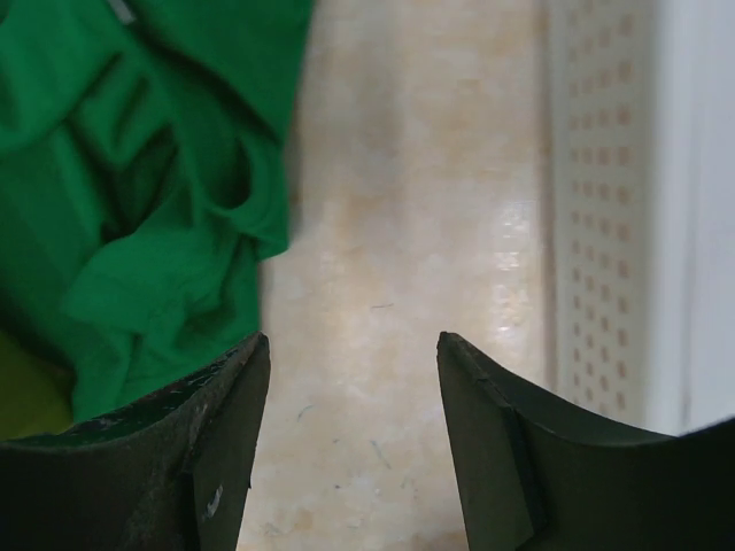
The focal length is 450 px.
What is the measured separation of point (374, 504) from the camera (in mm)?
297

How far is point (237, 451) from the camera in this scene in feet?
0.355

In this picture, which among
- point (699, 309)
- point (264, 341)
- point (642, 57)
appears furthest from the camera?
point (699, 309)

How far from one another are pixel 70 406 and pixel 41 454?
0.280 m

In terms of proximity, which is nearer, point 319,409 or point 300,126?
point 300,126

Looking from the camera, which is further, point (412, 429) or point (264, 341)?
point (412, 429)

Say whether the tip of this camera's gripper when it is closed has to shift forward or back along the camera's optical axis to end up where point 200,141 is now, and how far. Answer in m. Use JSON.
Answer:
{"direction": "forward", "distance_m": 0.031}

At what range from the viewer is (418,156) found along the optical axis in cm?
23.3

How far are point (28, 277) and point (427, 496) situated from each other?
0.276m

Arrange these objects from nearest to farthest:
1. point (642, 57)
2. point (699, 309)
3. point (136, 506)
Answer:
point (136, 506)
point (642, 57)
point (699, 309)

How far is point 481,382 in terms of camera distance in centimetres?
9.9

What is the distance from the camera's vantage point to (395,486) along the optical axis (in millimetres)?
291

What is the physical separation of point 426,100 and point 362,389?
16.7 centimetres

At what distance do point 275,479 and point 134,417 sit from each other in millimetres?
245

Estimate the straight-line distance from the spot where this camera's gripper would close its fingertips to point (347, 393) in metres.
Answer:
0.136

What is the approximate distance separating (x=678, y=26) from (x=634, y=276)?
120 mm

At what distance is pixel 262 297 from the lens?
0.858 ft

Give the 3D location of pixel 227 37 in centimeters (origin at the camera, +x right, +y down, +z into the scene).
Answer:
(-5.5, -9.6, 17.7)

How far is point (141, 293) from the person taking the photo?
8.40 inches

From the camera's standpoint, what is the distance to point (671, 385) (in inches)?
10.10

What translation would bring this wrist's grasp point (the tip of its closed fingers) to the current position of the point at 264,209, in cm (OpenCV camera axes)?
(-4.3, -5.2, 5.4)

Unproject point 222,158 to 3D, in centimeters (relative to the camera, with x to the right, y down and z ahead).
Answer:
(-6.1, -5.1, 18.9)

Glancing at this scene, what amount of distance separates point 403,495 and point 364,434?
0.052 meters

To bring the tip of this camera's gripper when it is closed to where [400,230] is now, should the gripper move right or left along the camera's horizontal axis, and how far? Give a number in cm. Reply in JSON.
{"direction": "right", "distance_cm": 2.1}

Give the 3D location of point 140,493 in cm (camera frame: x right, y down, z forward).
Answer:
(-3.1, 2.9, 6.1)

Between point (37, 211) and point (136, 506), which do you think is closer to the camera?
point (136, 506)

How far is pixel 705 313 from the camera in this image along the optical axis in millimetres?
243
